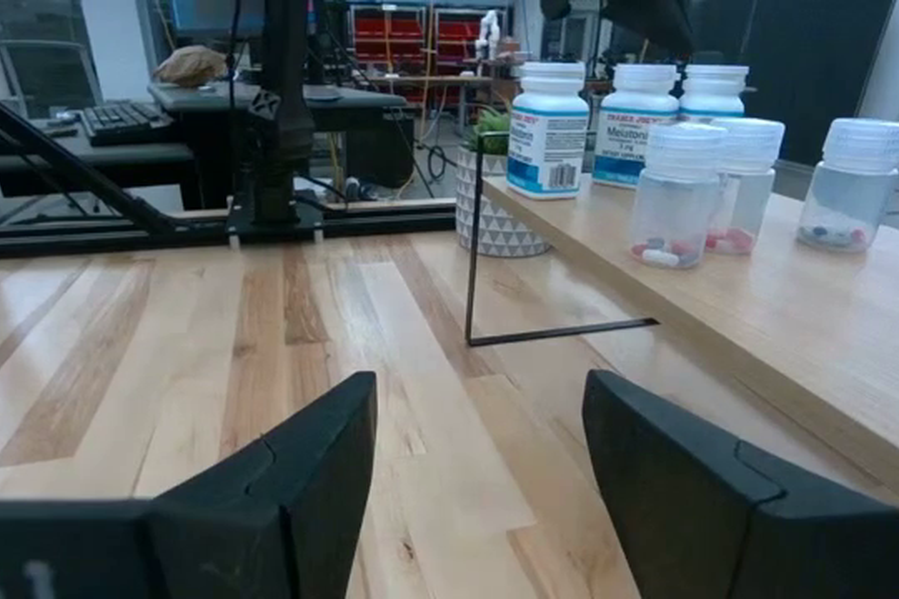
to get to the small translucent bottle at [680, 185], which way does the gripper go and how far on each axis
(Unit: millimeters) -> right: 98 mm, up: 22 mm and forward: 144 mm
